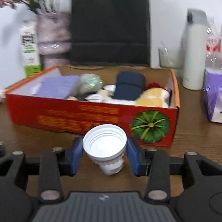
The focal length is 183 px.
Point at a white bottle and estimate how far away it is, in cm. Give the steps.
Location: (104, 147)
Endpoints: (93, 161), (124, 131)
Size in the image = √((124 − 93)² + (161 − 131)²) = 43 px
Physical size ≈ 3.3 cm
Distance = focal length × physical size / size in the image = 183 × 3.3 / 43 = 14.0 cm
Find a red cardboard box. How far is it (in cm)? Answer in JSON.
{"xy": [79, 115], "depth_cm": 28.5}
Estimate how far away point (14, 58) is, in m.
0.808
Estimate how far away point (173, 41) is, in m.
0.576
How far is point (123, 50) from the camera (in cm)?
53.2
